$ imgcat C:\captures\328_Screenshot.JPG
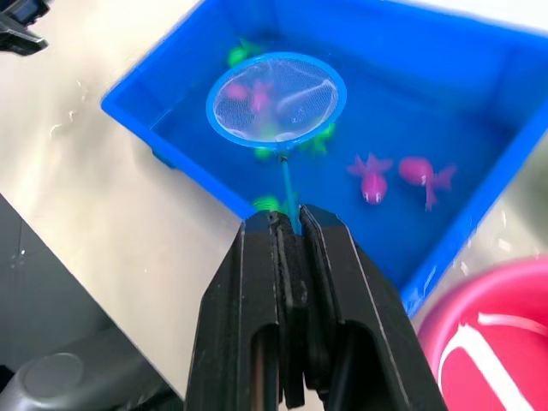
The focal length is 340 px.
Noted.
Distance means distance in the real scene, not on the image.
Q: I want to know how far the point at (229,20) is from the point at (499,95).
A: 24.4 centimeters.
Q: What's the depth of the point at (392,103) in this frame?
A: 27.1 centimeters.
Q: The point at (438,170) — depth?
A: 23.6 centimeters.
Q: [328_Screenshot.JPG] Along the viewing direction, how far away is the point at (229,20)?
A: 32.6 centimeters.
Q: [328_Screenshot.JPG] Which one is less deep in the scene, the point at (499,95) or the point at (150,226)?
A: The point at (499,95).
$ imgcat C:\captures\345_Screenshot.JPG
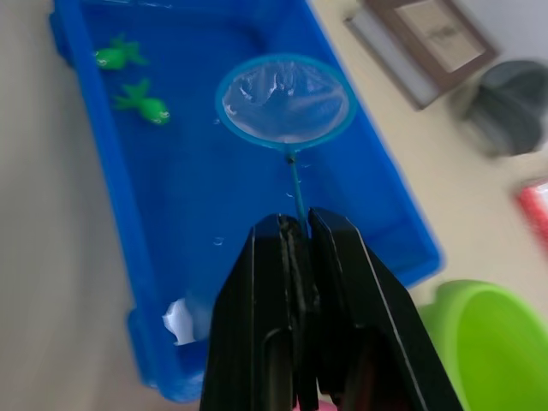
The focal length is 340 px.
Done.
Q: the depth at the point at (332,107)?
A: 18.0 centimeters.
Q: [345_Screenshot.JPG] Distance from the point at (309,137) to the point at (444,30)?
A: 46.2 centimeters.
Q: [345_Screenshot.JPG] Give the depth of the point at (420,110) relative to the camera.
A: 45.8 centimeters.
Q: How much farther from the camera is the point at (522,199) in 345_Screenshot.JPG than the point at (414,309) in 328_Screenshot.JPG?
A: 31.1 centimeters.
